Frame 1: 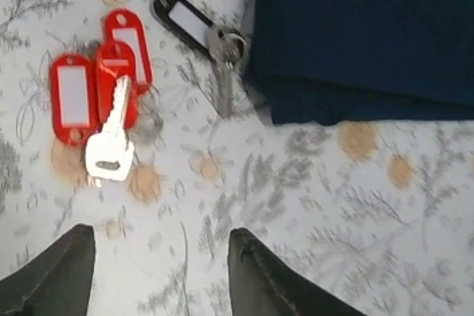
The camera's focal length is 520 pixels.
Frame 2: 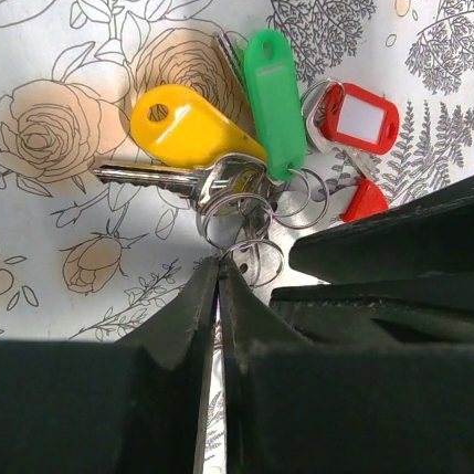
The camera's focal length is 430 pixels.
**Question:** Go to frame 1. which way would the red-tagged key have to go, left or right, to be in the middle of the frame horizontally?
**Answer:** right

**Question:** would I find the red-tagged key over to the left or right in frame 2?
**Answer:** right

